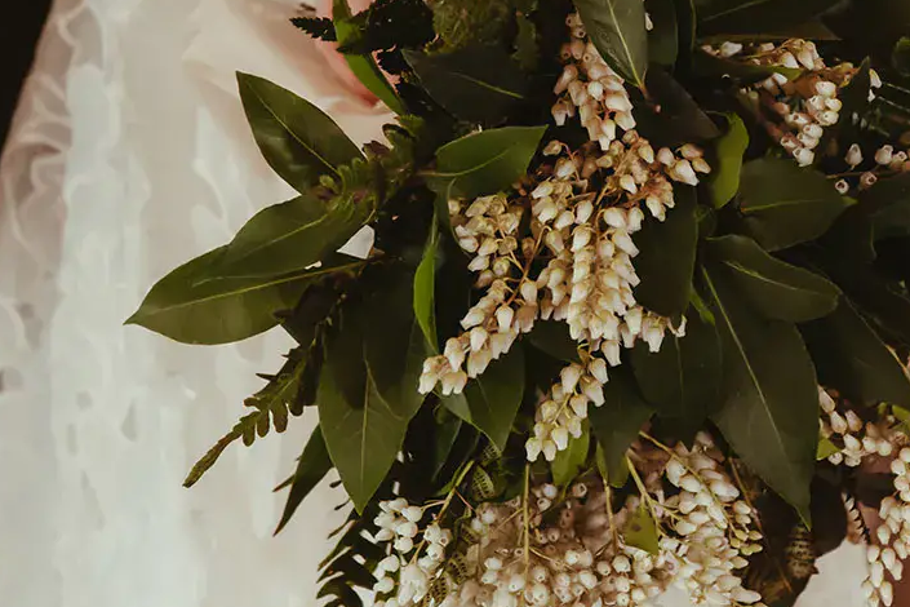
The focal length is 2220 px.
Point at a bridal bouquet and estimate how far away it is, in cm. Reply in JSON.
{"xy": [646, 253], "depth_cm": 81.3}
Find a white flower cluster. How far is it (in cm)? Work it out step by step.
Position in the image: (568, 247)
Opposite edges: (529, 456), (617, 79)
Span in the image = √((617 - 529)² + (456 - 79)²) = 387 px
Actual span ≈ 14.0 cm
Distance = focal length × actual span / span in the image = 2220 × 14.0 / 387 = 80.3 cm
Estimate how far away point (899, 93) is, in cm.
87.5
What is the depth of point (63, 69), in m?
1.085
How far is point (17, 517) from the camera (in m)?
1.071
